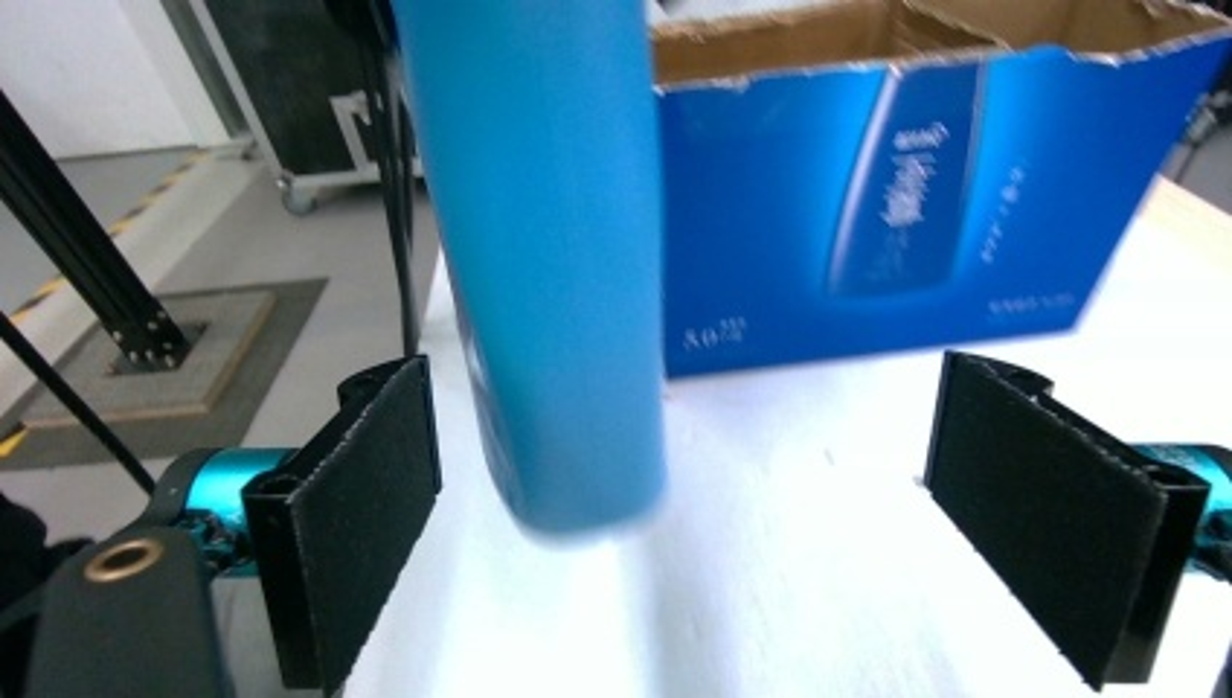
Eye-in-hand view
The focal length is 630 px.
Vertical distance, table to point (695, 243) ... 88 mm
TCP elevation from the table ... 168 mm
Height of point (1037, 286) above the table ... 37 mm
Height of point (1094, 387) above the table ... 0 mm
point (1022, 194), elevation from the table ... 92 mm
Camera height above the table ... 249 mm
